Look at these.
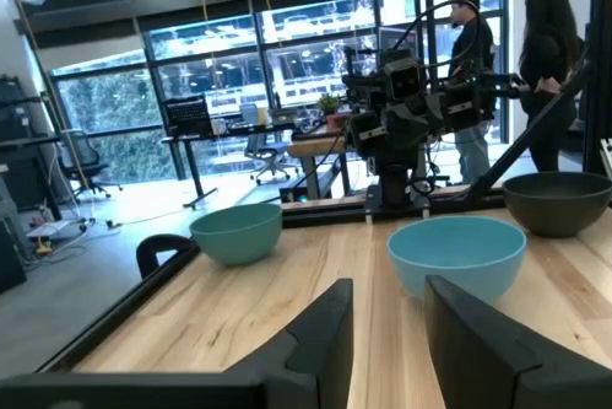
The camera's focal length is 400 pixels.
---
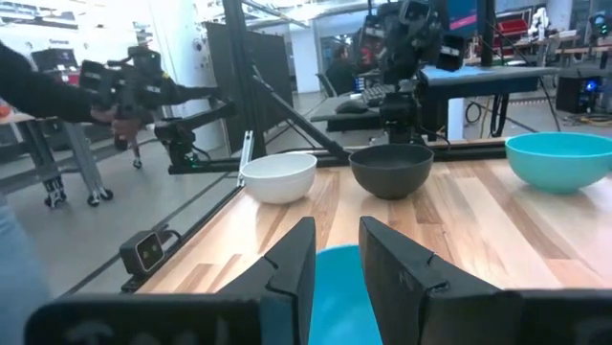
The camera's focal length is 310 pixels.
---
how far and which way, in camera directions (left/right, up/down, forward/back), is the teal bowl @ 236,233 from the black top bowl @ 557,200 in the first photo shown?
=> 45.4 cm left / 4.6 cm down / 5.9 cm forward
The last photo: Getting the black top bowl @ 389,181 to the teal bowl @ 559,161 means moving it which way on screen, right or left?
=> Right
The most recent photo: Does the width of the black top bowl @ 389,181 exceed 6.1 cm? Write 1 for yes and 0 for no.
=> 1
